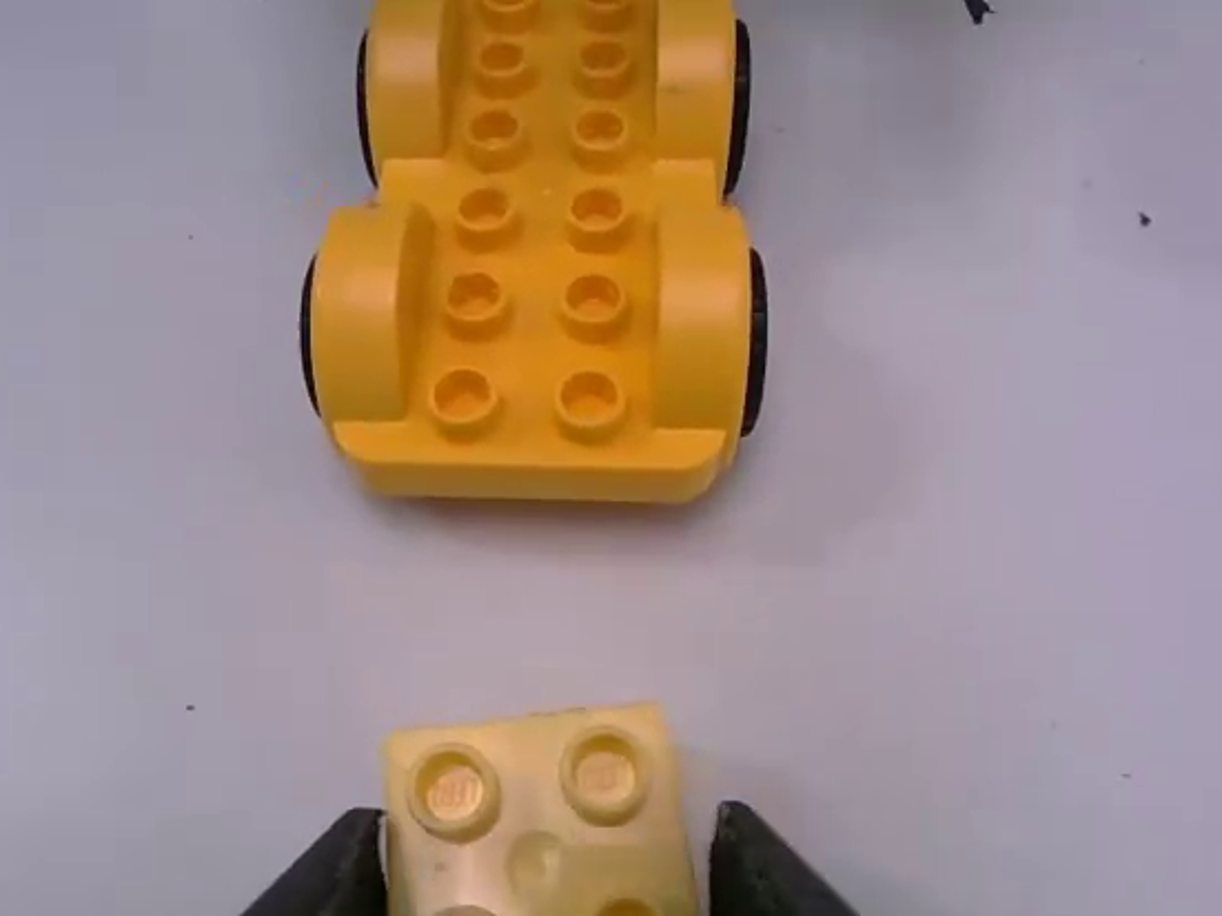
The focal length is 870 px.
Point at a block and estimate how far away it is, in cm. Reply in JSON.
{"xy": [544, 908], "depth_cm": 8.7}
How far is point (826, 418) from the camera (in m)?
0.133
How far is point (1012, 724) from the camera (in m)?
0.113
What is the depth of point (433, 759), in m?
0.092
